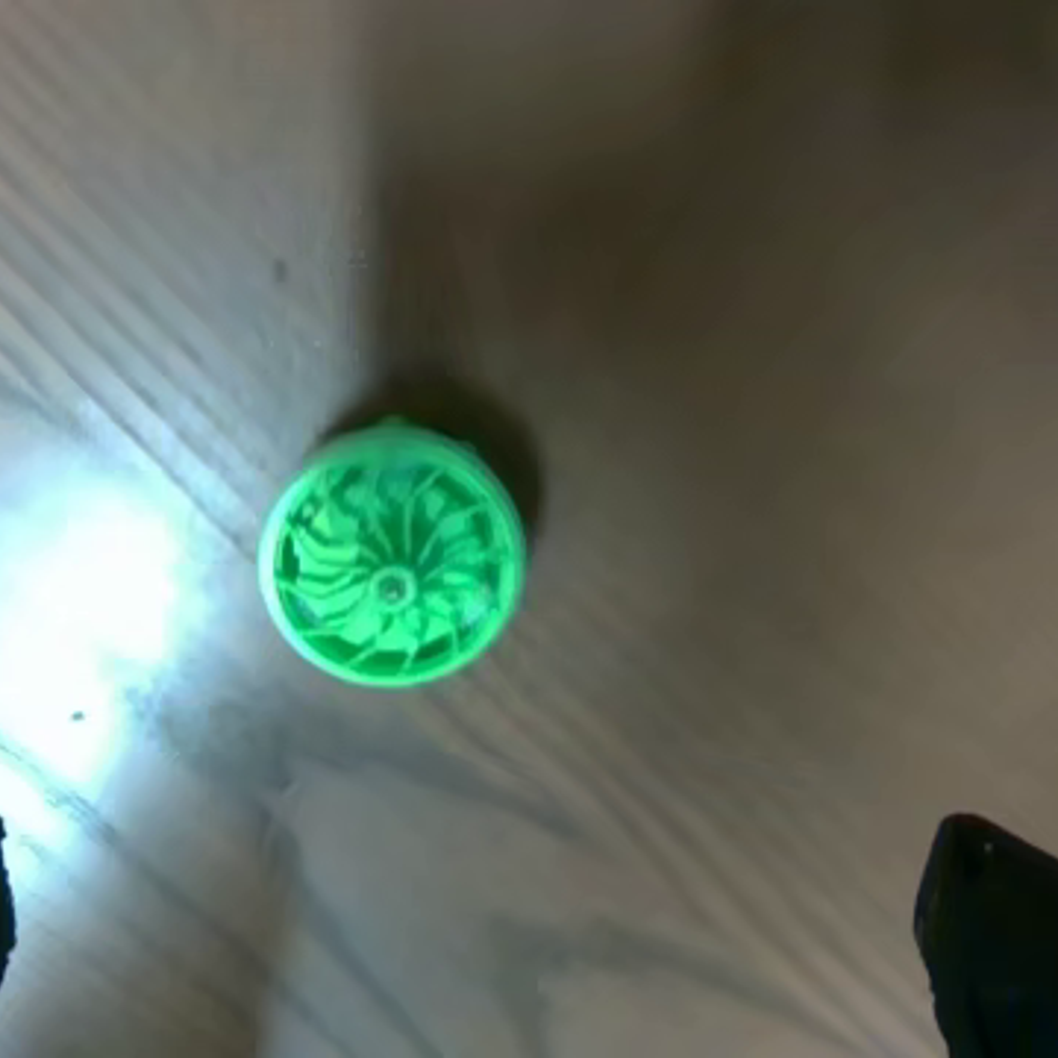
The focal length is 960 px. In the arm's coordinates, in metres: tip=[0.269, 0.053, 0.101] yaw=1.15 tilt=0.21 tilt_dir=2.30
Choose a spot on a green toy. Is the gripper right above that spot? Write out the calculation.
Green toy: at (395, 548)
Spot straight below the gripper: (402, 580)
Gap right in the image ≈ -0.002 m
Gap up in the image ≈ 0.007 m
Image right, in the arm's axes = (cos(yaw), sin(yaw)) = (cos(1.15), sin(1.15)) = (0.408, 0.913)
Image up, in the arm's axes = (-sin(yaw), cos(yaw)) = (-0.913, 0.408)
Move = gap right · image right + gap up · image up = -0.002 · (0.408, 0.913) + 0.007 · (-0.913, 0.408) = (-0.007, 0.001) m
Goal = tip + move = (0.269, 0.053) + (-0.007, 0.001) = (0.262, 0.054) m
Distance to move = √((-0.007)² + 0.001²) = 0.007 m
Lined up (within 0.02 m)? 0.007 < 0.02, so yes
